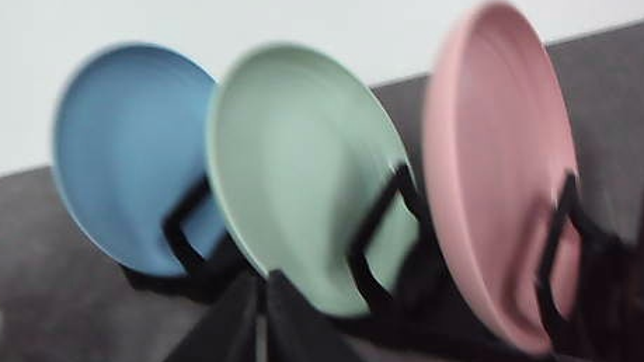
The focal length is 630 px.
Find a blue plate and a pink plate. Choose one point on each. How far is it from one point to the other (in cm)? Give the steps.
Blue plate: pixel (129, 122), depth ≈ 55.3 cm
Pink plate: pixel (497, 142), depth ≈ 40.8 cm
Difference in the image plane ≈ 26.6 cm
Depth difference = 55.3 − 40.8 = 14.5 cm
Distance = √(difference in the image plane² + depth difference²) = √(26.6² + 14.5²) = 30.3 cm
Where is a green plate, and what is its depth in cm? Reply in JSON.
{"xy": [305, 146], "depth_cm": 48.7}
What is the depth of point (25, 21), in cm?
77.6
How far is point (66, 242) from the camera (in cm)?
67.4
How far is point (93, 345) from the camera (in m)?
0.52
